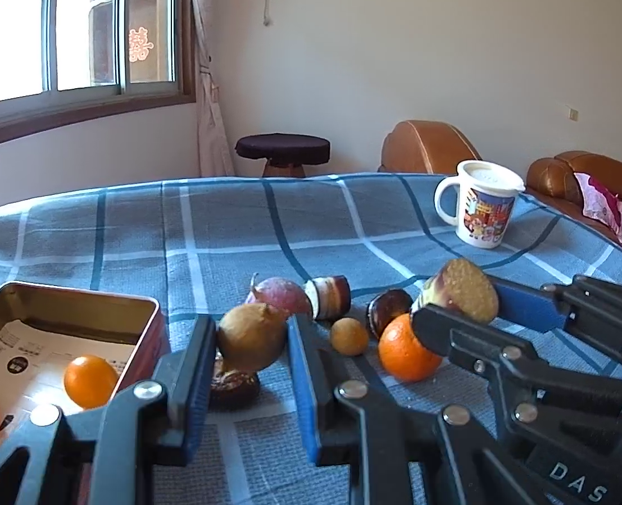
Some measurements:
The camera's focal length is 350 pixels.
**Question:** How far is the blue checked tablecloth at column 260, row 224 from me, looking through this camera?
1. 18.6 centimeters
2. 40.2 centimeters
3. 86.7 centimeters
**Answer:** 2.

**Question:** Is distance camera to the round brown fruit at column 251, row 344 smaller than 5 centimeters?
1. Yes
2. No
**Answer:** 2.

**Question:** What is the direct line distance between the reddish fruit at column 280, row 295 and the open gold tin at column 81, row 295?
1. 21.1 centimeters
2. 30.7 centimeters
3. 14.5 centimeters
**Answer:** 3.

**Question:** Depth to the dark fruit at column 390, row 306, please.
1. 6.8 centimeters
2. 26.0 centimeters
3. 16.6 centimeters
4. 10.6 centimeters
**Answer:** 2.

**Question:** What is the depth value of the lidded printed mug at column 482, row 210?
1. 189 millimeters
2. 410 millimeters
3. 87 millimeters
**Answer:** 2.

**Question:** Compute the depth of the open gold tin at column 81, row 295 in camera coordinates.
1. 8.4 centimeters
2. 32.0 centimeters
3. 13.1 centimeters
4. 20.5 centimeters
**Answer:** 4.

